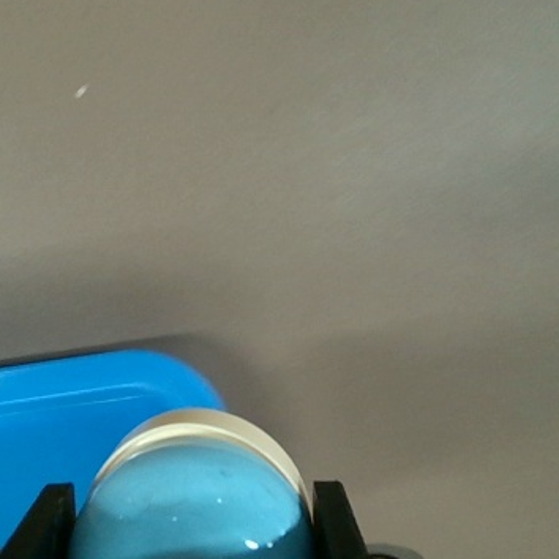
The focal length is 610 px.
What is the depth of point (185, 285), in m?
0.259
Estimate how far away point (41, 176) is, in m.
0.255
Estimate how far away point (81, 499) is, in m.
0.264
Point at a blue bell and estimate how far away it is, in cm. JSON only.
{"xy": [191, 555], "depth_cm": 12.6}
